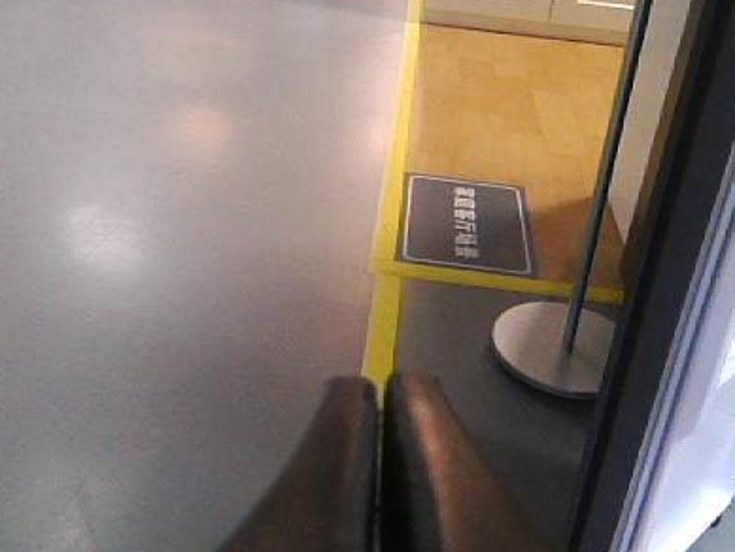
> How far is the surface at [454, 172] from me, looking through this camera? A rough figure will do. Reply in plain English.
The depth at the surface at [454, 172] is 236 cm.
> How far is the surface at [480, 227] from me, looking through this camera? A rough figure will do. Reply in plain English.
The depth at the surface at [480, 227] is 212 cm.
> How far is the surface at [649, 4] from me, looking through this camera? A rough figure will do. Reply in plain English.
The depth at the surface at [649, 4] is 133 cm.
